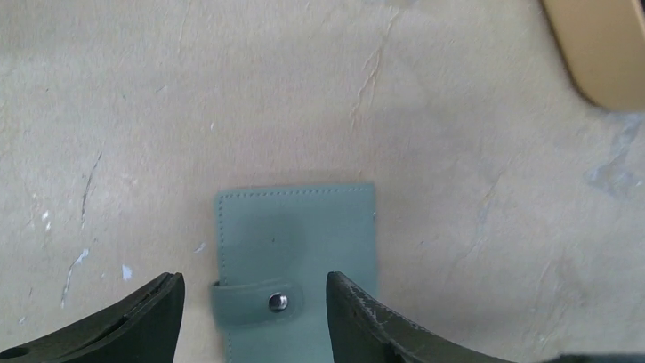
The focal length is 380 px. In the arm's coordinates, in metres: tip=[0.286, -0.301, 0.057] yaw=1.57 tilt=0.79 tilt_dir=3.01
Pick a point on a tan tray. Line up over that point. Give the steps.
Tan tray: at (599, 26)
Going straight down, the gripper lands at: (248, 268)
Offset right in the picture ≈ 0.160 m
Offset up in the picture ≈ 0.113 m
Picture right, in the arm's axes = (cos(yaw), sin(yaw)) = (cos(1.57), sin(1.57)) = (0.001, 1.000)
Picture up, in the arm's axes = (-sin(yaw), cos(yaw)) = (-1.000, 0.001)
Move = offset right * picture right + offset up * picture up = 0.160 * (0.001, 1.000) + 0.113 * (-1.000, 0.001) = (-0.113, 0.160) m
New position = tip + move = (0.286, -0.301) + (-0.113, 0.160) = (0.173, -0.141) m
Distance to move = sqrt((-0.113)^2 + 0.160^2) = 0.196 m
Lined up before moving (within 0.02 m)? 0.196 >= 0.02, so no
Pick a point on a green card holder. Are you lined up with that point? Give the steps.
Green card holder: at (294, 230)
Going straight down, the gripper lands at: (248, 268)
Offset right in the picture ≈ 0.022 m
Offset up in the picture ≈ 0.018 m
Picture right, in the arm's axes = (cos(yaw), sin(yaw)) = (cos(1.57), sin(1.57)) = (0.001, 1.000)
Picture up, in the arm's axes = (-sin(yaw), cos(yaw)) = (-1.000, 0.001)
Move = offset right * picture right + offset up * picture up = 0.022 * (0.001, 1.000) + 0.018 * (-1.000, 0.001) = (-0.018, 0.022) m
New position = tip + move = (0.286, -0.301) + (-0.018, 0.022) = (0.268, -0.279) m
Distance to move = sqrt((-0.018)^2 + 0.022^2) = 0.028 m
Lined up (within 0.02 m)? 0.028 >= 0.02, so no
